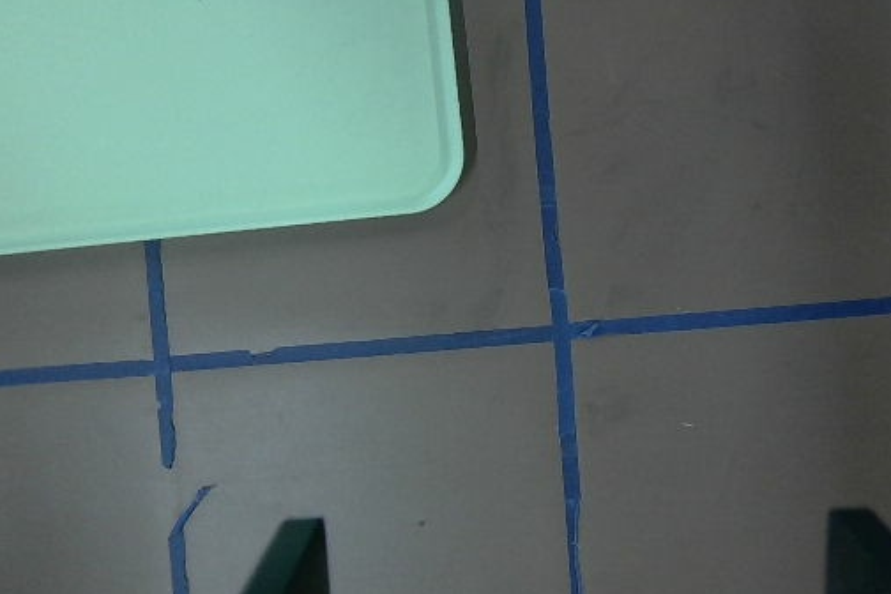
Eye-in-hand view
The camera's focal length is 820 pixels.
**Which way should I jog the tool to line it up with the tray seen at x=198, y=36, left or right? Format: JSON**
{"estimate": "left"}

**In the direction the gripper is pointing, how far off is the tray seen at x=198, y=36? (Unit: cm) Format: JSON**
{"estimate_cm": 34.6}

